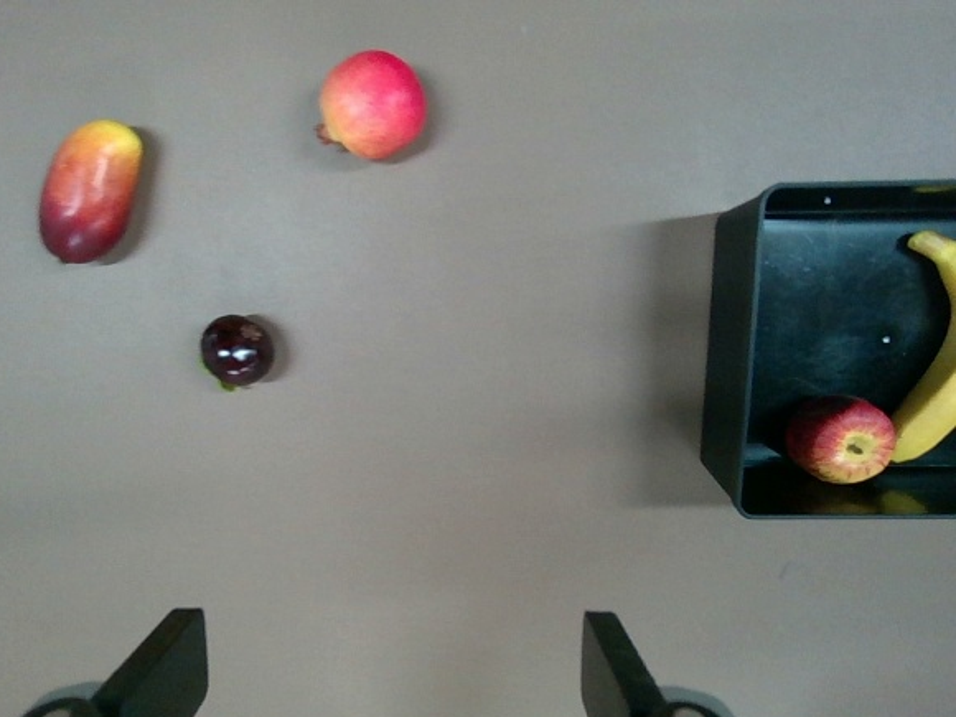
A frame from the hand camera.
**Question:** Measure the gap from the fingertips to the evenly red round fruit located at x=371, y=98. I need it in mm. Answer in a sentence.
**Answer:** From the fingertips, the distance to the evenly red round fruit located at x=371, y=98 comes to 408 millimetres.

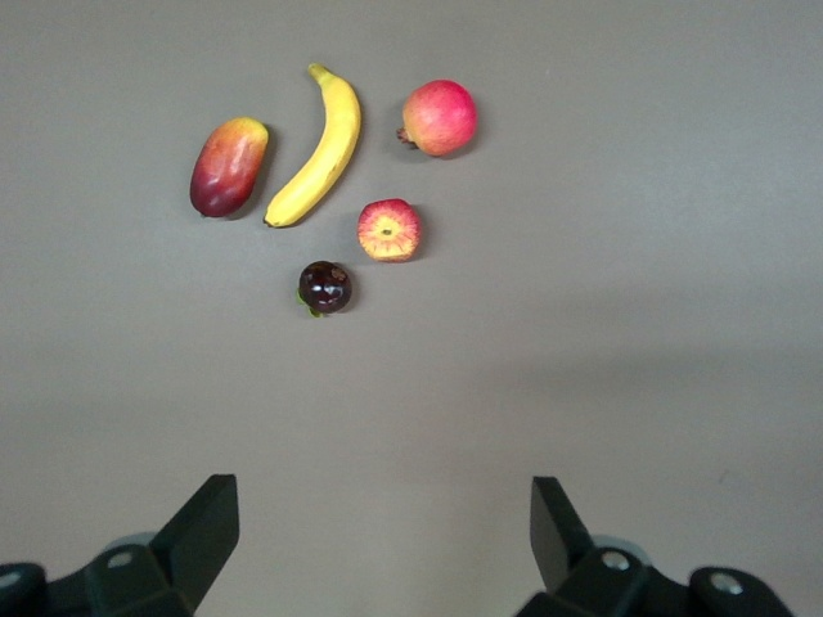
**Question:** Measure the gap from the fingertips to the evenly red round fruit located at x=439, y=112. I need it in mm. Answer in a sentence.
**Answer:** From the fingertips, the distance to the evenly red round fruit located at x=439, y=112 comes to 435 millimetres.

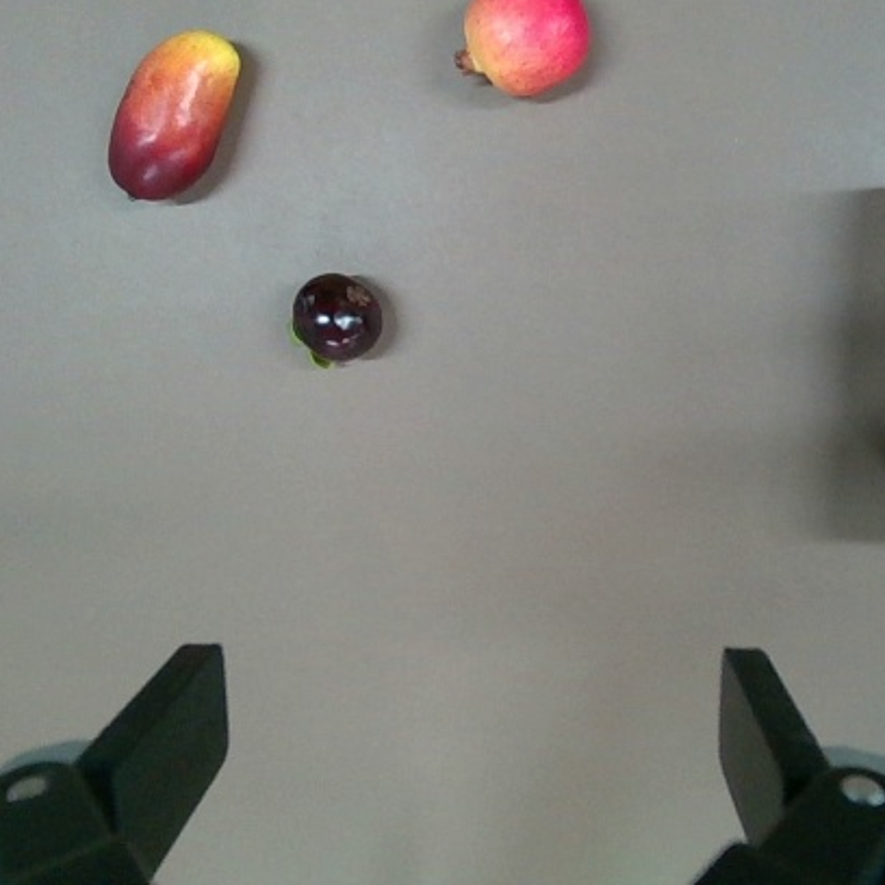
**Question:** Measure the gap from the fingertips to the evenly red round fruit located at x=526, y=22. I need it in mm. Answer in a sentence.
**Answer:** From the fingertips, the distance to the evenly red round fruit located at x=526, y=22 comes to 438 millimetres.

